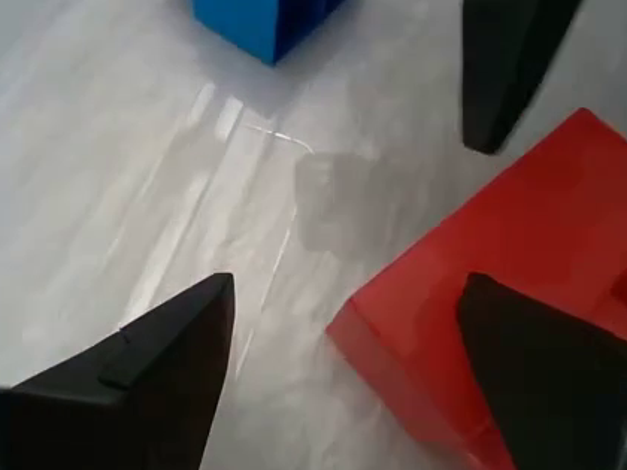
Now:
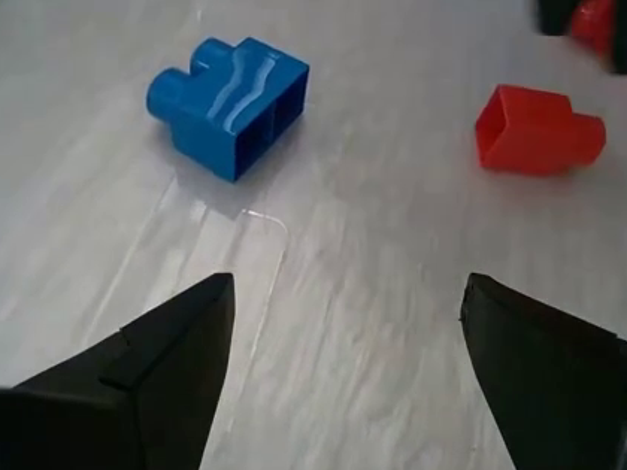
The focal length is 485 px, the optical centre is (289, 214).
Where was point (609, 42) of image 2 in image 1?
moved
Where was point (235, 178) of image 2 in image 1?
[274, 59]
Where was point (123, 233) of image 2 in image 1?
[126, 126]
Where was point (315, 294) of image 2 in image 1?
[373, 219]
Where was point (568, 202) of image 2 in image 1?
out of view
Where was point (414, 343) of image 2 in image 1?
hidden
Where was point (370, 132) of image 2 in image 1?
[451, 14]
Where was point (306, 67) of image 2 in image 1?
out of view
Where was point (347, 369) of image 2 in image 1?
hidden
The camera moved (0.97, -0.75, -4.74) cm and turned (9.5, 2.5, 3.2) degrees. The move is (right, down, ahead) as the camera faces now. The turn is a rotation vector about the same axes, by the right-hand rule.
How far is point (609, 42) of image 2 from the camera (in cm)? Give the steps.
Match in image 1: it moved, so can't triangulate
Depth by eye ≈ 21.6 cm
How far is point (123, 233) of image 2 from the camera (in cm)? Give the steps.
Match in image 1: (126, 126)
Lens distortion: small
Corrected for the turn = (126, 126) rotated by (-9.5, -2.5, -3.2) degrees = (102, 216)
Parallax in x = 102 - 123 = -21 px
Pixels from centre = 102 - 289 = -187 px
Depth = (focal length · move right - pixels from centre · move ahead) / parallax = (485 · 0.97 - (-187) · (-4.74)) / (-21) = (470.45 - 886.38) / (-21) = -415.93 / (-21) = 19.8 cm
